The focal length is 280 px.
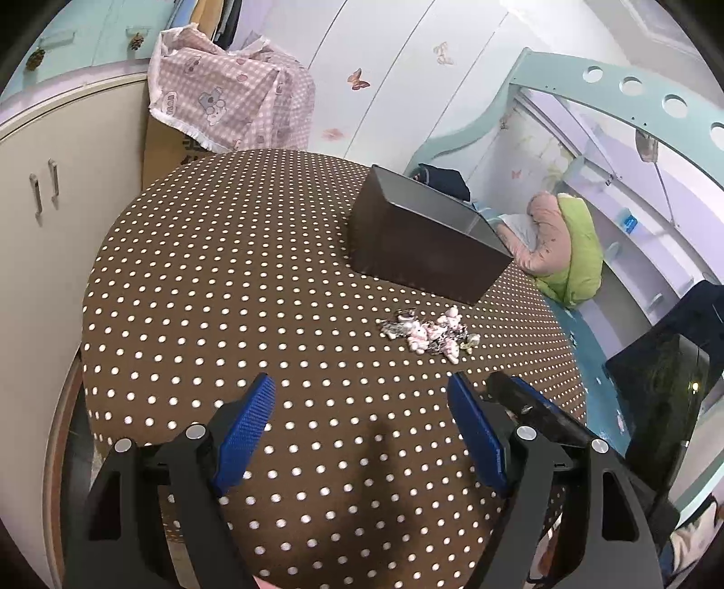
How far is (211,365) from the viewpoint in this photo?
13.0 cm

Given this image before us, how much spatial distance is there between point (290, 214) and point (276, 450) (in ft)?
0.707

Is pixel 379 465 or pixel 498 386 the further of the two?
pixel 498 386

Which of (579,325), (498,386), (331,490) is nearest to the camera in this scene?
(331,490)

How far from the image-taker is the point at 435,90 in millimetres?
1221

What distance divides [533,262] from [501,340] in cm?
132.7

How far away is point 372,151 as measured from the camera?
149.3 centimetres

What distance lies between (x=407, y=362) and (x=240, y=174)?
0.276m

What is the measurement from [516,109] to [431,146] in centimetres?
66.4

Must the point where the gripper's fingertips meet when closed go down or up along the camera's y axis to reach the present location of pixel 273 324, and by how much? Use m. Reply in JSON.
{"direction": "up", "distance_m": 0.023}

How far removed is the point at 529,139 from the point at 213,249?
206.3 centimetres

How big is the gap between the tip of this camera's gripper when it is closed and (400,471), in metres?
0.058

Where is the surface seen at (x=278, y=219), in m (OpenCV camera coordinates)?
(-0.079, -0.080, 0.245)

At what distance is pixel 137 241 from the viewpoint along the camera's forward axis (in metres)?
0.156

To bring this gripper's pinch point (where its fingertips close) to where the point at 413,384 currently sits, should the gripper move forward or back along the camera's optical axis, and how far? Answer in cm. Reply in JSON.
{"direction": "forward", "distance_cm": 4.8}

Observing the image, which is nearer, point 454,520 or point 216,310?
point 454,520

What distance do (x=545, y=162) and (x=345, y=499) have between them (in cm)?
225.4

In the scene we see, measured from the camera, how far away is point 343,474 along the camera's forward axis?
0.120 meters

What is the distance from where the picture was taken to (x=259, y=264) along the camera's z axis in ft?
0.640

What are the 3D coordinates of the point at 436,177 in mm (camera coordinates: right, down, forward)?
(401, -706, 1407)

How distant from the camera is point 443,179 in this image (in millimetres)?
1421

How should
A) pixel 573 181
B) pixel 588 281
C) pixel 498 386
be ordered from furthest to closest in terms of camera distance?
1. pixel 573 181
2. pixel 588 281
3. pixel 498 386

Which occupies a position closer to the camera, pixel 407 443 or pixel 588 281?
pixel 407 443

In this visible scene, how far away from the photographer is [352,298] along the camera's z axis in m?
0.212

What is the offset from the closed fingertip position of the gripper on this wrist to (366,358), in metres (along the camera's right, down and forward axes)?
(0.002, -0.001, 0.047)

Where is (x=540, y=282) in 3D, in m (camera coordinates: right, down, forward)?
(0.972, -0.121, 1.326)

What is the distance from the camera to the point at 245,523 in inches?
3.33
